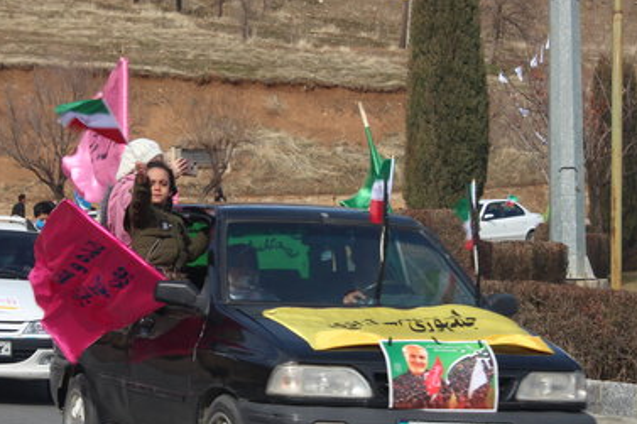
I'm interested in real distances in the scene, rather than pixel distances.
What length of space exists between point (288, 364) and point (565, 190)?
46.8 feet

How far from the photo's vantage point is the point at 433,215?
29013 millimetres

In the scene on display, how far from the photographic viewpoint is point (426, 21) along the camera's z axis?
122 ft

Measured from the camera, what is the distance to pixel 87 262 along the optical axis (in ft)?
31.6

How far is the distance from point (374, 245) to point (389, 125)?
187ft

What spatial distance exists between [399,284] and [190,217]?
138 centimetres

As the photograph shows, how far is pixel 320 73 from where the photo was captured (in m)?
66.5

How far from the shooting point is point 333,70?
2664 inches

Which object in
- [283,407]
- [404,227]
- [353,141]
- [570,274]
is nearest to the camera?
[283,407]

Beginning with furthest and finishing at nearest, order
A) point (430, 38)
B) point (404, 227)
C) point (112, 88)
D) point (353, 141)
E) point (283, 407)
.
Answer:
1. point (353, 141)
2. point (430, 38)
3. point (112, 88)
4. point (404, 227)
5. point (283, 407)

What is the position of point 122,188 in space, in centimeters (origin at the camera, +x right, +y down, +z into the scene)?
(-116, -14, 993)

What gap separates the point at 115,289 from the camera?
9.35 meters

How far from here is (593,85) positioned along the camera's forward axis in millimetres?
41180

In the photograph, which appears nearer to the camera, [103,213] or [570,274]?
[103,213]

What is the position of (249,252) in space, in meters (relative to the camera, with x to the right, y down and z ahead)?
(-0.37, 0.22, 8.91)

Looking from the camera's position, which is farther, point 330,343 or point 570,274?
point 570,274

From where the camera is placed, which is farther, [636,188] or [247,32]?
[247,32]

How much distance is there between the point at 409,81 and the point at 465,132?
5.81 feet

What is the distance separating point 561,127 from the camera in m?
21.8

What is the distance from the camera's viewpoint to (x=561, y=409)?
8118mm

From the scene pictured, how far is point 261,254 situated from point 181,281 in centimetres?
45

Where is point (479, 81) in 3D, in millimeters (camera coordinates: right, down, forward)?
(3561, -2889, 37321)

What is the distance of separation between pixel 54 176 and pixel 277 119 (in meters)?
14.9
